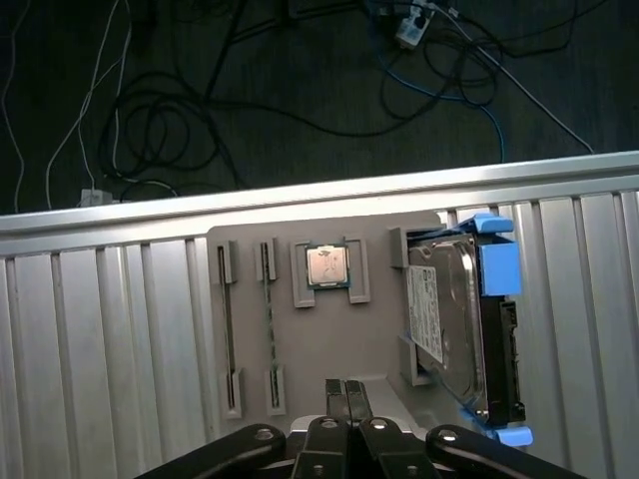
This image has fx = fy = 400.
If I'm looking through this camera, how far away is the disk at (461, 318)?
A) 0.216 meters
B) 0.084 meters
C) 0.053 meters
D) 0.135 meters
A

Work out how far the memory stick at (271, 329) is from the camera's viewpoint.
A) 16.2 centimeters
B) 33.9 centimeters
B

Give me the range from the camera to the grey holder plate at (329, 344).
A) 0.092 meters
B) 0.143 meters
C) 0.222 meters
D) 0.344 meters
D

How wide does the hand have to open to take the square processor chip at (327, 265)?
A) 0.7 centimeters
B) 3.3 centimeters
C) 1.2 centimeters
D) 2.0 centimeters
B

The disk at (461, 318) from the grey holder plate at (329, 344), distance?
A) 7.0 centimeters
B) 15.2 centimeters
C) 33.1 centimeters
B

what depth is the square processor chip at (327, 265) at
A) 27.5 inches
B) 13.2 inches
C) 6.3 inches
B

